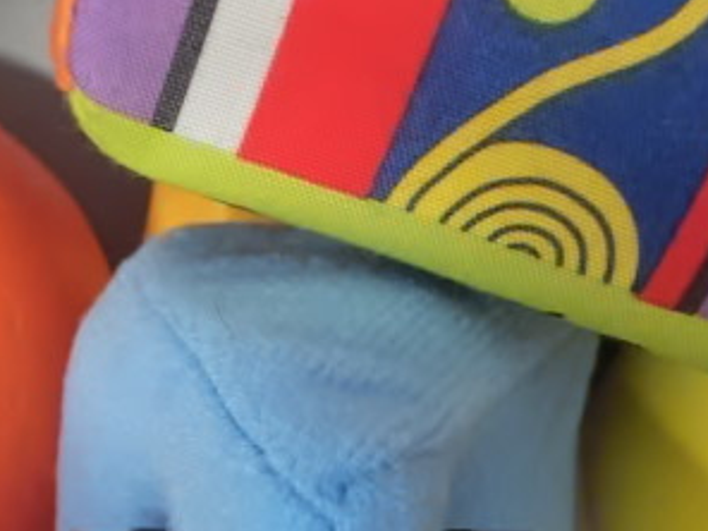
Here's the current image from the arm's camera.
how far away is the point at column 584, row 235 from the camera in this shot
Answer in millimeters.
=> 100 mm from the camera.
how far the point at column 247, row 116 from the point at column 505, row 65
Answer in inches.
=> My estimate is 0.8 in.
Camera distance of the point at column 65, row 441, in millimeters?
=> 126 mm or so.
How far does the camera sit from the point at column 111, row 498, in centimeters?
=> Roughly 11.7 cm.
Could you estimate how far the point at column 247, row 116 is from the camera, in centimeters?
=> 9.7 cm, roughly.
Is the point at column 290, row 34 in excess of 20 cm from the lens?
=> nope
